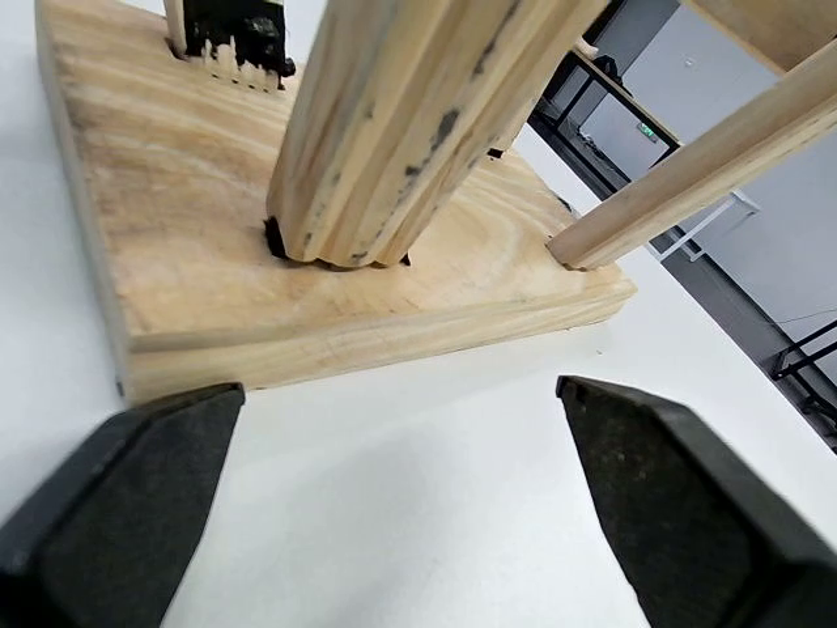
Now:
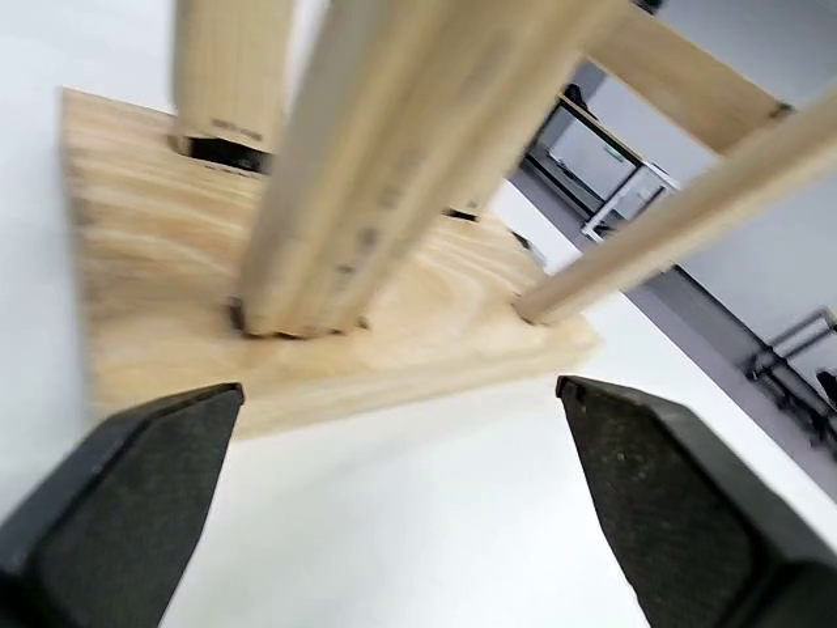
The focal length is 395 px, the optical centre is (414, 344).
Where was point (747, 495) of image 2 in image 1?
on the gripper
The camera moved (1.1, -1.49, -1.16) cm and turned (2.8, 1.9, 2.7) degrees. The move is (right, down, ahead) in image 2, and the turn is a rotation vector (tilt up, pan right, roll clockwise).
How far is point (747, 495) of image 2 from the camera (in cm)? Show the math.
Same point in image 1: it moves with the camera, so can't triangulate
Depth by eye ~ 5.3 cm
